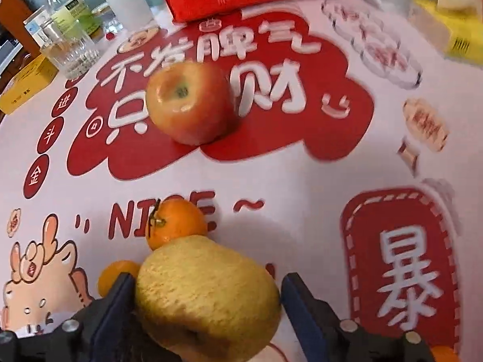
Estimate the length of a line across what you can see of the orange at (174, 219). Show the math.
Physical size ≈ 3.6 cm
Edge pixels: (146, 228), (201, 212)
Apparent size = √((201 - 146)² + (228 - 212)²) = 57 px
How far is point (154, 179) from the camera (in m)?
0.197
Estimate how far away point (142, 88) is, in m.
0.251
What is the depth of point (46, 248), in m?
0.209
